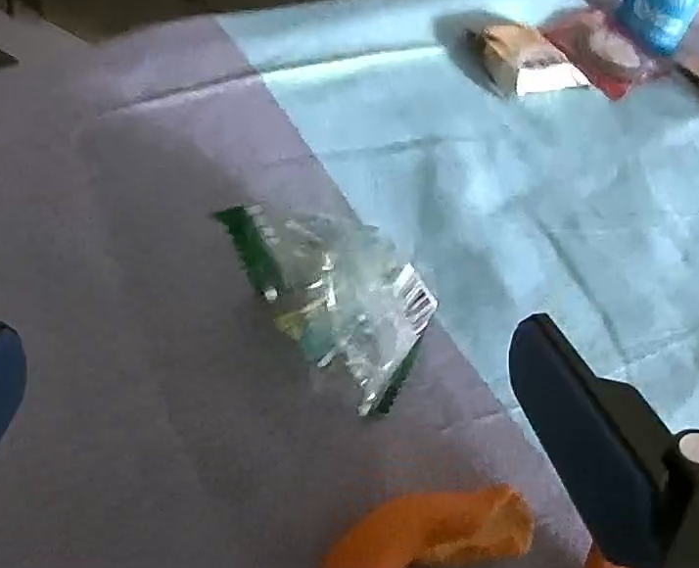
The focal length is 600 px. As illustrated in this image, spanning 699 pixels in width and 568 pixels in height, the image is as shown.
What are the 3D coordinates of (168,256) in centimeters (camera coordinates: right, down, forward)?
(-5.6, -0.8, 18.0)

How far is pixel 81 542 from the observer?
128 mm

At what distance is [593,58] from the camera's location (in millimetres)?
316

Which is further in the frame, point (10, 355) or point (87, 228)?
point (87, 228)

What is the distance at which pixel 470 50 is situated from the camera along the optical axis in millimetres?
288

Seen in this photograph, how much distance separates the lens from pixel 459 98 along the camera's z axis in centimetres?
26.3

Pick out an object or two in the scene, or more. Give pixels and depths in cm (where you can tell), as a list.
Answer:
- snack packet (525, 60): 28.0 cm
- red wrapper (603, 50): 32.3 cm
- clear plastic wrapper (339, 305)
- curved orange peel (407, 559): 13.2 cm

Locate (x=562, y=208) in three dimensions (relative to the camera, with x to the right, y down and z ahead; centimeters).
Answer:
(8.9, -2.8, 23.9)

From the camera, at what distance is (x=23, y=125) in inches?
7.51

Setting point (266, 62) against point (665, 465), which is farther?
point (266, 62)

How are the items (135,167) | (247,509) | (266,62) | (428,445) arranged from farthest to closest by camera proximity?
(266,62), (135,167), (428,445), (247,509)

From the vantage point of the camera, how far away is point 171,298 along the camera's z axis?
0.17 meters

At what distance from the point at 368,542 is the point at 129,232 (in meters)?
0.12

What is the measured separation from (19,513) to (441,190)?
180mm

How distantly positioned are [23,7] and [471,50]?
1.36 meters

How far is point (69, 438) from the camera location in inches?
5.57

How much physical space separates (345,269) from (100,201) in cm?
8.8

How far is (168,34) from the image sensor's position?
0.779 ft
